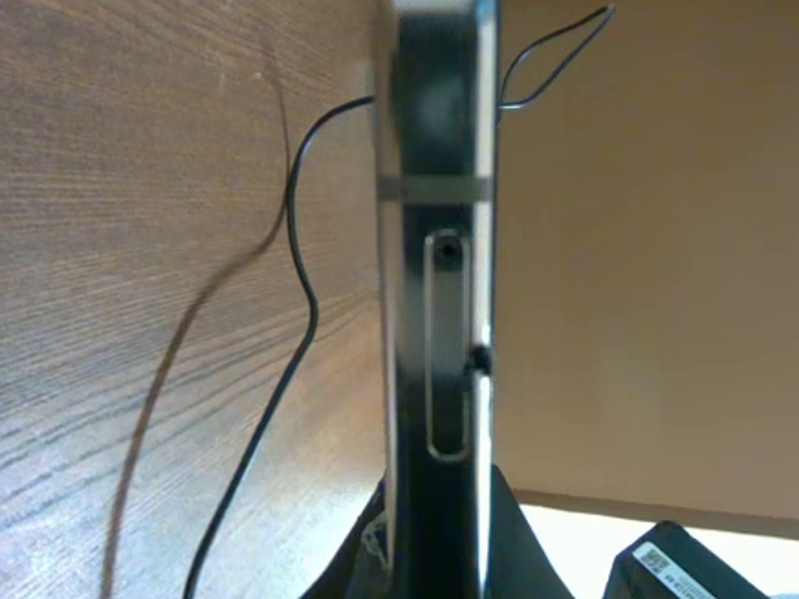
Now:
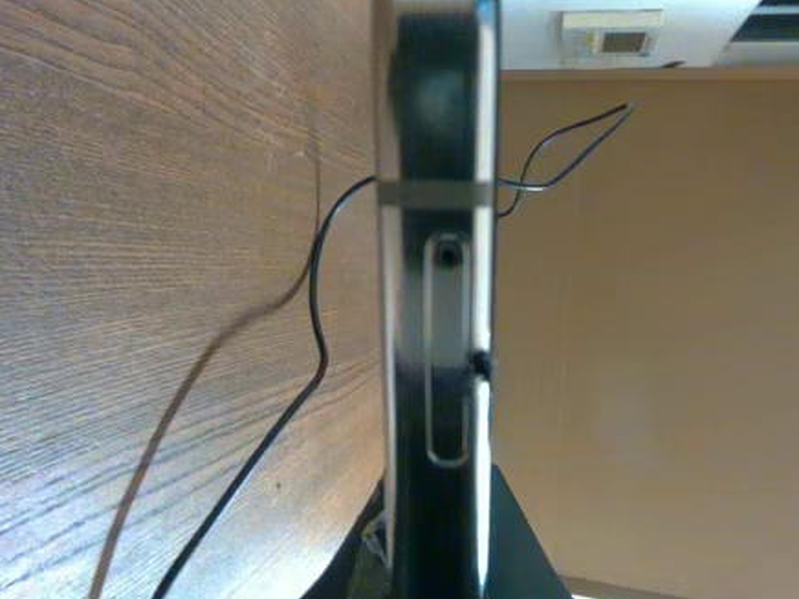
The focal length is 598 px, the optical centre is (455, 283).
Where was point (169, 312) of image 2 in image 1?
[122, 249]
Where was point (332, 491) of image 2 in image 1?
[327, 429]
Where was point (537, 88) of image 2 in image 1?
[516, 2]
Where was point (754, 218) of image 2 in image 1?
[745, 128]
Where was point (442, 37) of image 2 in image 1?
on the gripper
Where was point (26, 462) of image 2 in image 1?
out of view
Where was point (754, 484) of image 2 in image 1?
[749, 396]
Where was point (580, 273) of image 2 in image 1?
[568, 197]
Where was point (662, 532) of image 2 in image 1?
[661, 448]
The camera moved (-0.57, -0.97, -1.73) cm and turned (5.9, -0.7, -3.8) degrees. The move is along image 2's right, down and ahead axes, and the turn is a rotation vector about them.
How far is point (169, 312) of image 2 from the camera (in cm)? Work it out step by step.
In image 1: (122, 249)
Lens distortion: small
With the camera's turn undone = (122, 249) rotated by (-5.9, 0.7, 3.8) degrees = (133, 289)
Parallax in x = 133 - 169 = -36 px
Pixels from centre = 133 - 455 = -322 px
Depth = (focal length * move right - pixels from centre * move ahead) / parallax = (598 * (-0.57) - (-322) * (-1.73)) / (-36) = (-340.86 - 557.06) / (-36) = -897.92 / (-36) = 24.9 cm
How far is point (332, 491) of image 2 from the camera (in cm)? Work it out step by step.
In image 1: (327, 429)
Lens distortion: small
With the camera's turn undone = (327, 429) rotated by (-5.9, 0.7, 3.8) degrees = (319, 487)
Parallax in x = 319 - 332 = -13 px
Pixels from centre = 319 - 455 = -136 px
Depth = (focal length * move right - pixels from centre * move ahead) / parallax = (598 * (-0.57) - (-136) * (-1.73)) / (-13) = (-340.86 - 235.28) / (-13) = -576.14 / (-13) = 44.3 cm
